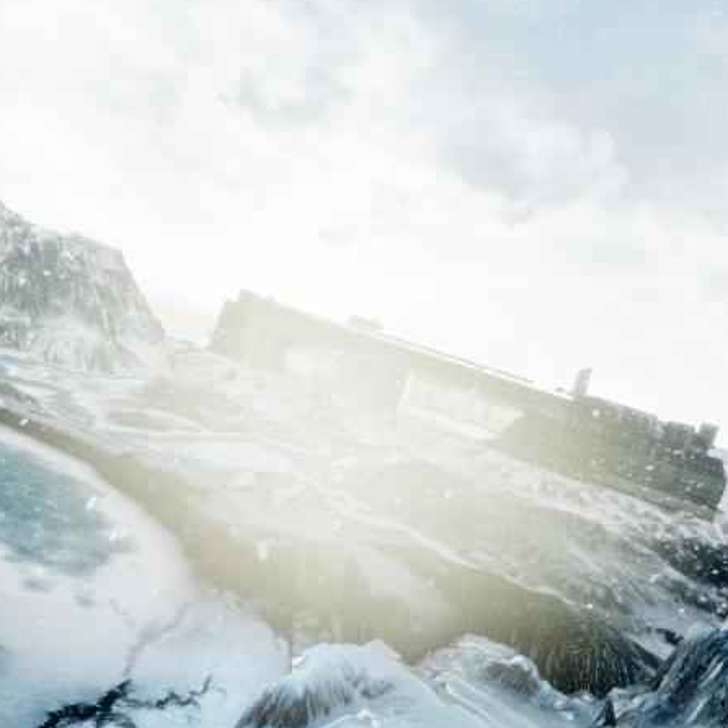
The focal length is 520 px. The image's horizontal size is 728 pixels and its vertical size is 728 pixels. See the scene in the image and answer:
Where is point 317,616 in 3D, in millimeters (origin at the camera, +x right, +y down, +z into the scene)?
(-771, 4028, 8504)

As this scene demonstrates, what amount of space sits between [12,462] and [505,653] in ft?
35.1

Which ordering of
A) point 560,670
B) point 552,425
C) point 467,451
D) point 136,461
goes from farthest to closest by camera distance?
point 552,425 > point 467,451 > point 136,461 > point 560,670

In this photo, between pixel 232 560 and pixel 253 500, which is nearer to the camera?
pixel 232 560

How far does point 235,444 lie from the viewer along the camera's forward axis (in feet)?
62.5

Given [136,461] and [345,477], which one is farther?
[345,477]

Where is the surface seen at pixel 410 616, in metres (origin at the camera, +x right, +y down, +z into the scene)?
(0.79, 4.46, 9.53)

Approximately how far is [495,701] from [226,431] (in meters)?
14.2

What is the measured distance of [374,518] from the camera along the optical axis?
15.5m

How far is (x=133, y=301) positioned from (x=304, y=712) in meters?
30.4

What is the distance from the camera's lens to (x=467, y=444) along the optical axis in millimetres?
31045

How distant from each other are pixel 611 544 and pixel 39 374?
808 inches

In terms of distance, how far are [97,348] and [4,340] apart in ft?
11.5

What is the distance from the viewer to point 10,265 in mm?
23720

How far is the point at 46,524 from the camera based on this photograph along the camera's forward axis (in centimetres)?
942

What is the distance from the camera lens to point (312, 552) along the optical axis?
10020mm

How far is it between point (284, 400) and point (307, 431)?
7129mm

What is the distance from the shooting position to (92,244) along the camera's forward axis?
30837 mm

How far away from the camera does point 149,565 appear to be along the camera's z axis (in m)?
9.07

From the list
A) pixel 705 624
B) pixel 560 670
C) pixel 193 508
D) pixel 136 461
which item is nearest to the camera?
pixel 560 670

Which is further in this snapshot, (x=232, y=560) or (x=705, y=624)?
(x=705, y=624)

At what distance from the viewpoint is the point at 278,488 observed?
15079 millimetres

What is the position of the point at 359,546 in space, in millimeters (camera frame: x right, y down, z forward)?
(-132, 4148, 12132)
